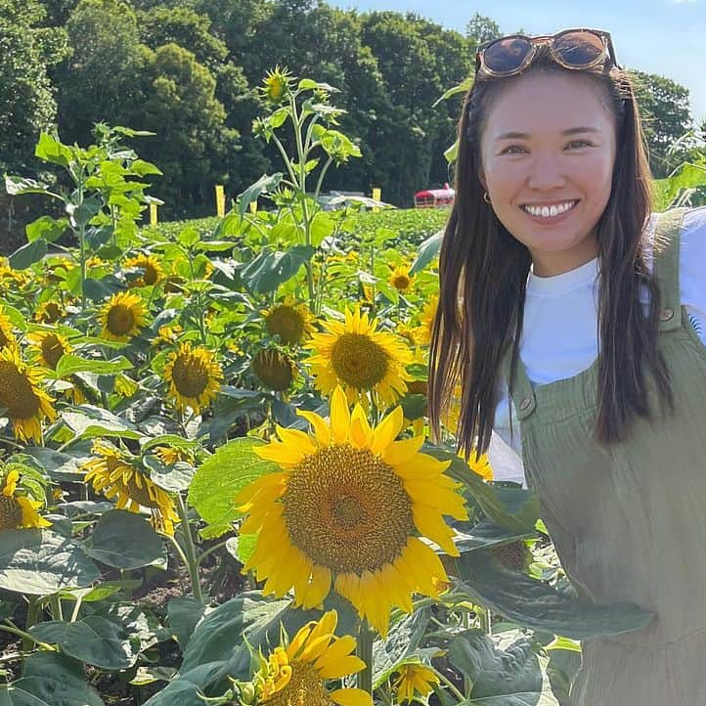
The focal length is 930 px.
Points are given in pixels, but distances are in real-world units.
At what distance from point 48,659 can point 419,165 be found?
46.9 metres

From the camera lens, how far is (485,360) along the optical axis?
156 centimetres

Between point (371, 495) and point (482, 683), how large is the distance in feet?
1.32

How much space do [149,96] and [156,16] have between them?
816cm

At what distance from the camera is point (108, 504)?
220 cm

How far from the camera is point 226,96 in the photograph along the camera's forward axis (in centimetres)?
4091

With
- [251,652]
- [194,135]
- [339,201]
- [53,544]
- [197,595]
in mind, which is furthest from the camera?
[194,135]

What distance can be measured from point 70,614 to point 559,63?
5.19ft

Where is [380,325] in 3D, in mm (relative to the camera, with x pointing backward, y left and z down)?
(-3054, -92, -93)

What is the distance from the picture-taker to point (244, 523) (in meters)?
1.18

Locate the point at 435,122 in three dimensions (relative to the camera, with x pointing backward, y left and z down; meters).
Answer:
(-48.74, -4.41, -12.30)

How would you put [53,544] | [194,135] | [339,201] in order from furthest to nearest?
[194,135], [339,201], [53,544]

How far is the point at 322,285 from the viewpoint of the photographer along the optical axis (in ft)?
11.7

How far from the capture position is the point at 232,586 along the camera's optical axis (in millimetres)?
2785

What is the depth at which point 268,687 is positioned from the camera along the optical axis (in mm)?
988

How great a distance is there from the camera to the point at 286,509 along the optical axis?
116 cm

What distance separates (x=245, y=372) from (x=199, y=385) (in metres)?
0.35

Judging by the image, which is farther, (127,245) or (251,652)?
(127,245)

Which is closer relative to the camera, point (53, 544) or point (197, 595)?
point (53, 544)

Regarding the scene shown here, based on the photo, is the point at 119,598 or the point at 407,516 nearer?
the point at 407,516

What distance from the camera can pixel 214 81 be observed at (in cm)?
3767

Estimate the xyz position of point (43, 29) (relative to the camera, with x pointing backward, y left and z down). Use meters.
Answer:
(-31.67, 10.72, -11.20)

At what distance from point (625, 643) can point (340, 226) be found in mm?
3715
